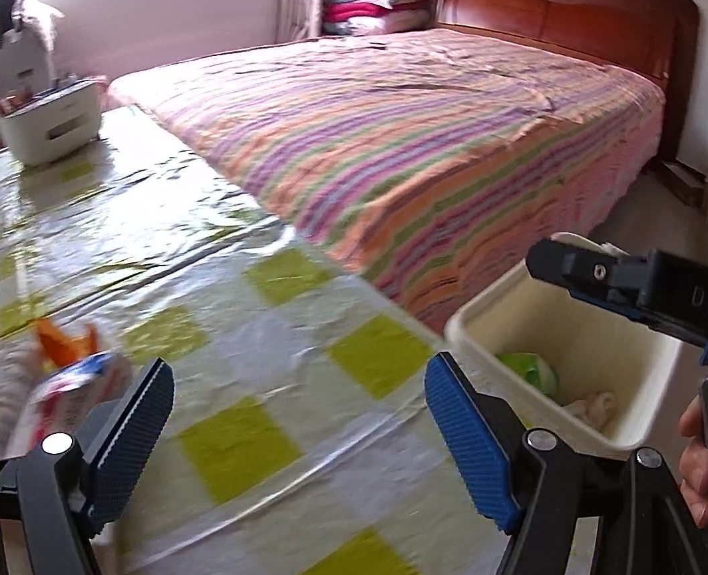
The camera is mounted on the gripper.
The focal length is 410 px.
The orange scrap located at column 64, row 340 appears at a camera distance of 22.4 centimeters.
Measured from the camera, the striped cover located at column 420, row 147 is 52.1 centimeters away.
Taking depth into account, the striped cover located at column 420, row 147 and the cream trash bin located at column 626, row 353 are 36.4 centimeters apart.
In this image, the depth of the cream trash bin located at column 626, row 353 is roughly 35.3 centimeters.
